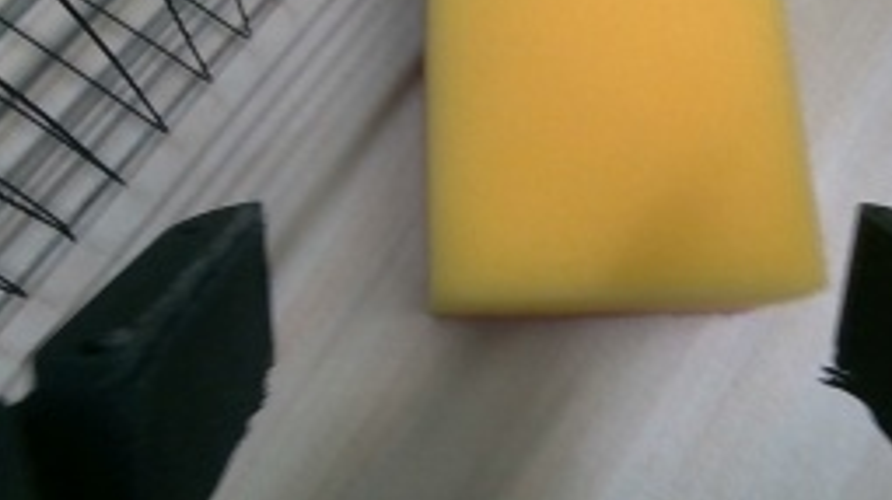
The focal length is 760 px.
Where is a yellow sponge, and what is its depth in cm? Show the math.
Pixel: (620, 201)
Edges: (427, 46), (783, 42)
Span in the image = √((783 - 427)² + (46 - 42)²) = 356 px
True span ≈ 6.7 cm
Depth = focal length × true span / span in the image = 760 × 6.7 / 356 = 14.3 cm
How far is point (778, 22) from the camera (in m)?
0.145
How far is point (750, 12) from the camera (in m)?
0.143
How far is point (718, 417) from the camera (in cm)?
15.5
